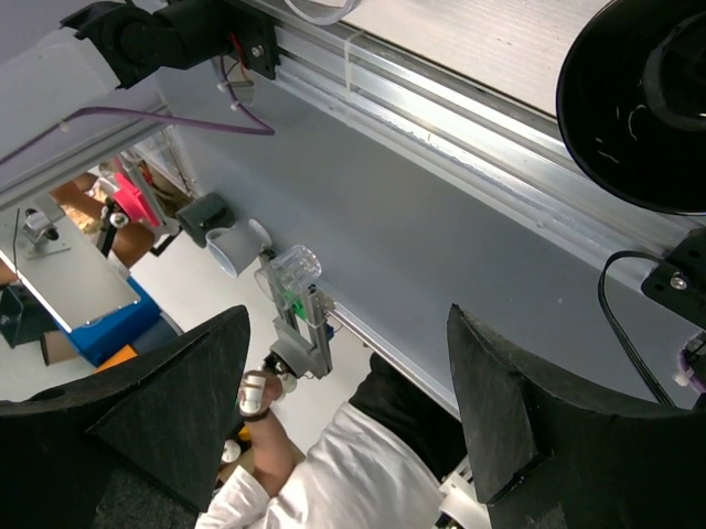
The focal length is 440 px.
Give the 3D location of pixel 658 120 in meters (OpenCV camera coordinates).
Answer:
(0.159, -0.076, 0.229)

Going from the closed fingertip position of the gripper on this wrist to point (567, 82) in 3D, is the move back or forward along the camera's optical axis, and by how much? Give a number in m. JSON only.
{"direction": "forward", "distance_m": 0.066}

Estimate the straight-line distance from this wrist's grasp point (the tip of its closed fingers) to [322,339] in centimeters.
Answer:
87.0

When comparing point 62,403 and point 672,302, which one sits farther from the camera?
point 672,302

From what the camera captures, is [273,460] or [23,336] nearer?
[273,460]

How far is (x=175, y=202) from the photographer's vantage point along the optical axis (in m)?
1.542

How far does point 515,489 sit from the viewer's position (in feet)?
0.264

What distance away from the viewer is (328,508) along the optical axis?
0.841 metres

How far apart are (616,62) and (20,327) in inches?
125.90

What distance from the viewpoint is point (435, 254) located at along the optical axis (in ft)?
1.612

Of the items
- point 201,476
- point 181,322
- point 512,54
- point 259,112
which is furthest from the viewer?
point 181,322

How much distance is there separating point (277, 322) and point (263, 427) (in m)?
0.285

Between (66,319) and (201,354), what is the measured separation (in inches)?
36.75

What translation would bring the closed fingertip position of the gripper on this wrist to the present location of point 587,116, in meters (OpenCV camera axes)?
(0.125, -0.096, 0.079)

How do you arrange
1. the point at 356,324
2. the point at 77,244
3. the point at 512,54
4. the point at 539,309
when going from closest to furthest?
the point at 512,54, the point at 539,309, the point at 356,324, the point at 77,244

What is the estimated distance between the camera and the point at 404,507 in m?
0.887

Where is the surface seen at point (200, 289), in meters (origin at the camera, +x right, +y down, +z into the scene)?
(-0.932, 0.156, 2.501)

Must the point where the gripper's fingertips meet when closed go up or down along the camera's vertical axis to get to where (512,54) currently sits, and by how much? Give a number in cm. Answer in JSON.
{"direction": "up", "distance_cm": 15.8}

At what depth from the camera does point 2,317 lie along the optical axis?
263.4 centimetres

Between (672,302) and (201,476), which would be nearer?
(201,476)

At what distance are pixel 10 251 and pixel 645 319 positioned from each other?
3.454ft

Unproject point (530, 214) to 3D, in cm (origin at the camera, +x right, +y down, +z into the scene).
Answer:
(14.1, -4.0, 36.0)

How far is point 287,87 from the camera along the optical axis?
0.486 m

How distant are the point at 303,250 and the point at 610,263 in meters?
0.510

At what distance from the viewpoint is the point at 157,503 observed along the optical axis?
0.084 metres

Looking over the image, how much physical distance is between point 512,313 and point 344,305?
39.0 centimetres

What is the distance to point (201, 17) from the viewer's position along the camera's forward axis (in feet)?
1.489
